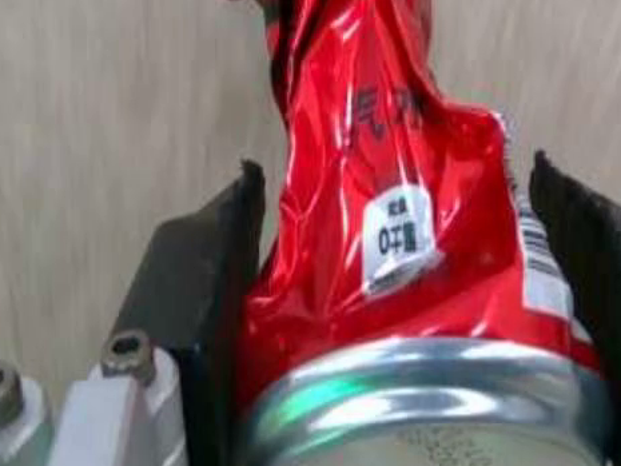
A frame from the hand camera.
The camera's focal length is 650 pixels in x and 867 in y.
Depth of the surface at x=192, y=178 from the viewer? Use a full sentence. The range from the camera to the surface at x=192, y=178 is 19.8cm.
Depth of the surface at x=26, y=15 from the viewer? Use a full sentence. The range from the camera to the surface at x=26, y=15 is 23.4cm.
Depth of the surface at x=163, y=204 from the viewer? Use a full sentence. The range from the camera to the surface at x=163, y=204 is 19.8cm.
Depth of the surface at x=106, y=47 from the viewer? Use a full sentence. The range from the camera to the surface at x=106, y=47 is 22.2cm.
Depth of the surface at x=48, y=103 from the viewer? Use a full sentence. The range from the camera to the surface at x=48, y=103 is 22.0cm.
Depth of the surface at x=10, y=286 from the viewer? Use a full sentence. The range from the camera to the surface at x=10, y=286 is 20.0cm.
